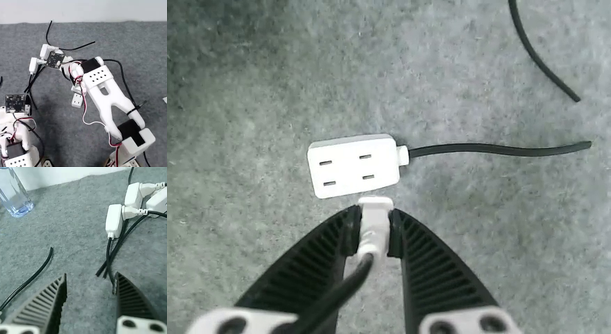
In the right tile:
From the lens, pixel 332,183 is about 7 inches away.
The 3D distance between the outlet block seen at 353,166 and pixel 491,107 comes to 4 inches.
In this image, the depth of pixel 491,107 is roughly 8 inches.
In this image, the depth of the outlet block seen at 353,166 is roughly 7 inches.
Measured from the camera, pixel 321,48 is 7 inches away.
